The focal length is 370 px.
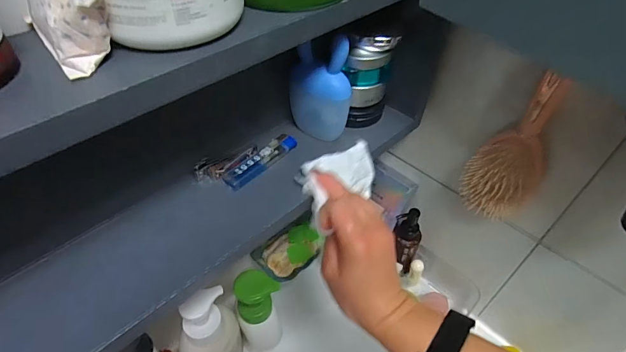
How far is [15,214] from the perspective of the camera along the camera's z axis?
27.5 centimetres

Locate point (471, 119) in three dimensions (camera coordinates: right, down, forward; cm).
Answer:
(19.0, -6.8, 45.3)

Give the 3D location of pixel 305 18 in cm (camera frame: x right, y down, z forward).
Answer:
(-0.5, -10.5, 25.1)

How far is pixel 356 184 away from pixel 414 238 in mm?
232

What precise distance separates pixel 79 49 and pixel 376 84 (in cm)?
28.2

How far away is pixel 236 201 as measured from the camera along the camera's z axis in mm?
359

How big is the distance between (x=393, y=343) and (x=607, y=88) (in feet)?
0.890

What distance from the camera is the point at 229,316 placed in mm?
482

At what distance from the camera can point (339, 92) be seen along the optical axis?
37.1cm

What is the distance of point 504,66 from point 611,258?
0.233 meters

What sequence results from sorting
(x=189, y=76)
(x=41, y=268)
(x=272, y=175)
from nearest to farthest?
(x=189, y=76)
(x=41, y=268)
(x=272, y=175)

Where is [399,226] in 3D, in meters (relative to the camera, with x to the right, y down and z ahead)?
(0.131, 0.077, 0.570)

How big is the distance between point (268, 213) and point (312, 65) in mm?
150

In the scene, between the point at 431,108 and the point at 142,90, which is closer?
the point at 142,90

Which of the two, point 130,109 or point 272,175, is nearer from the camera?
point 130,109

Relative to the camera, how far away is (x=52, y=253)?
11.39 inches

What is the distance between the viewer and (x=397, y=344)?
302mm

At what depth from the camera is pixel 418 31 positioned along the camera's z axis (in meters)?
0.407

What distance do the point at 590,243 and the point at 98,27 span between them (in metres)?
0.499

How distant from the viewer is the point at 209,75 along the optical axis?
21.8cm

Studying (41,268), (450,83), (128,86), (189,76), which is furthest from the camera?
(450,83)

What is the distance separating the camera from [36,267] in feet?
0.915

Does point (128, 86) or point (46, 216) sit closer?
point (128, 86)
